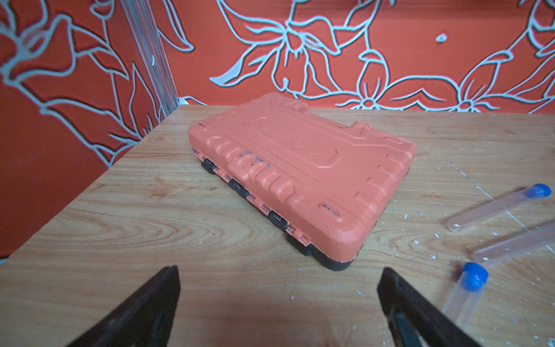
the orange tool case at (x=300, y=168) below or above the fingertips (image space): above
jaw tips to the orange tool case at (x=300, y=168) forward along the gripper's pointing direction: 124 millimeters
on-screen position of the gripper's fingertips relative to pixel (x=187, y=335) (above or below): above
